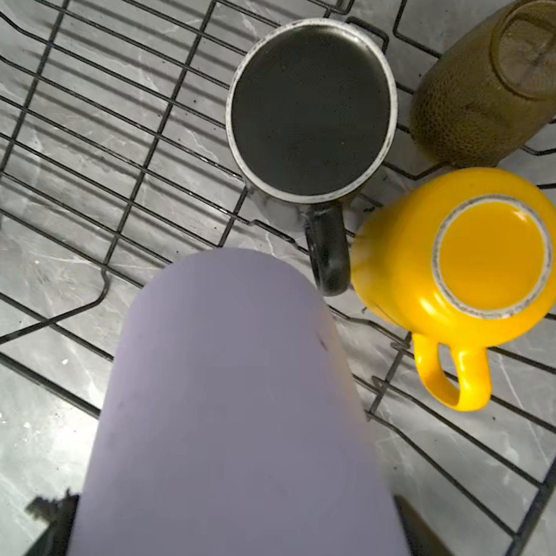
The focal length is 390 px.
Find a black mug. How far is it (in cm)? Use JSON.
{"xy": [310, 99], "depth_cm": 18.4}
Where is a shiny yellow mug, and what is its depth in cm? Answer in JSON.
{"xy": [459, 255], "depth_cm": 17.6}
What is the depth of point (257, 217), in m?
0.307
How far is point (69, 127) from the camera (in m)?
0.326
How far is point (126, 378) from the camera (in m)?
0.095
